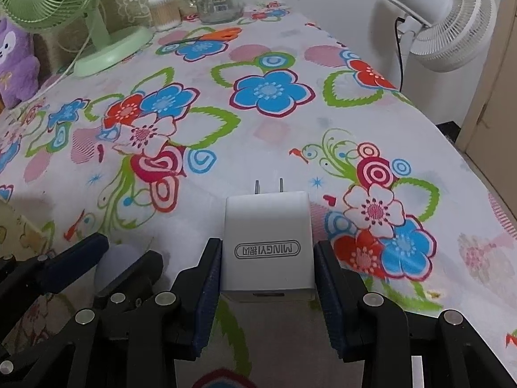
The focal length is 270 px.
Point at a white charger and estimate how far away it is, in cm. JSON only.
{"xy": [267, 243], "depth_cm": 11.2}
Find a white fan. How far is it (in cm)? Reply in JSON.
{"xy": [450, 23], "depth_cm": 42.5}
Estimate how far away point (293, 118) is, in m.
0.229
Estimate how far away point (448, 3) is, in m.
0.419
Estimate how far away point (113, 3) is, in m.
0.429
